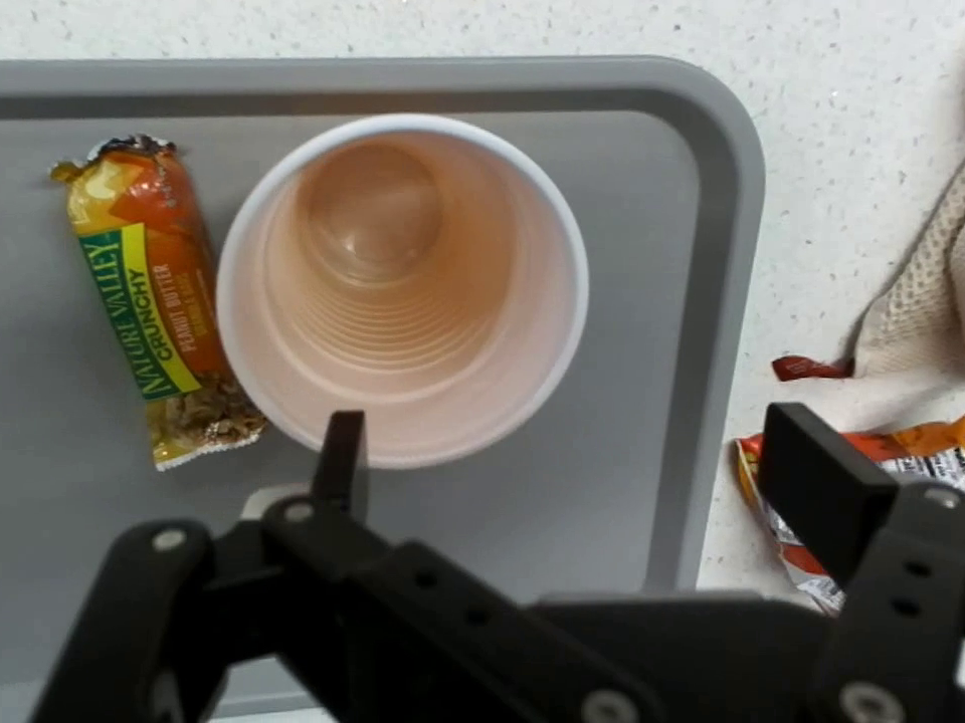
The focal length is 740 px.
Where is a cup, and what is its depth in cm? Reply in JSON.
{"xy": [399, 310], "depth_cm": 28.0}
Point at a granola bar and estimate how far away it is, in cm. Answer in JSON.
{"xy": [145, 290], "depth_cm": 26.1}
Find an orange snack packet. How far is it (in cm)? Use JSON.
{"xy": [949, 456], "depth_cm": 32.6}
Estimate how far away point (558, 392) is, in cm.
33.0
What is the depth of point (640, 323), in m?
0.32
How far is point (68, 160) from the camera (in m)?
0.27
